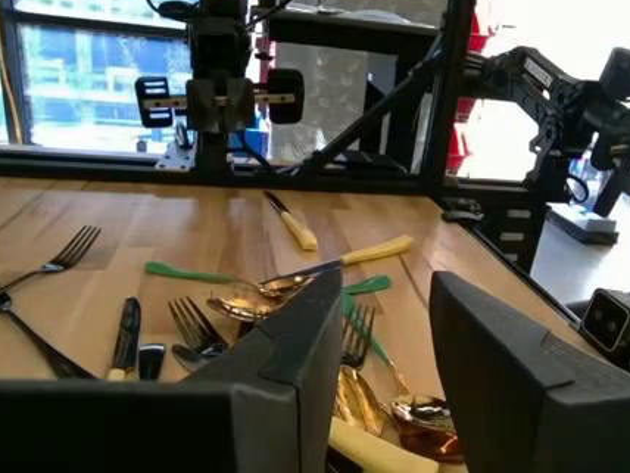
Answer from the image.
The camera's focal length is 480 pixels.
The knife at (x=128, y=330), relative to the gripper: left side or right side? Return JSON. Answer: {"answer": "left"}
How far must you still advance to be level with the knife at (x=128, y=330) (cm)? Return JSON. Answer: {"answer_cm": 23.1}
